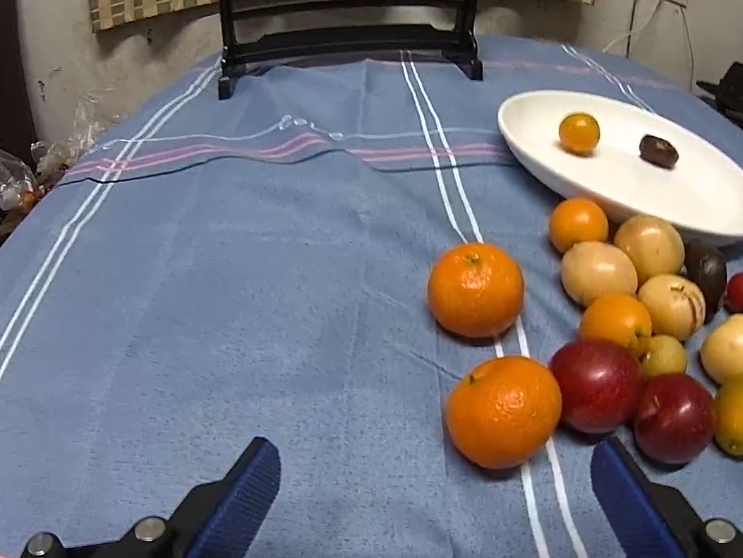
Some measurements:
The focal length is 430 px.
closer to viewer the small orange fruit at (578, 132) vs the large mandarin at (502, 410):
The large mandarin.
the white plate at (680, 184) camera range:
14 inches.
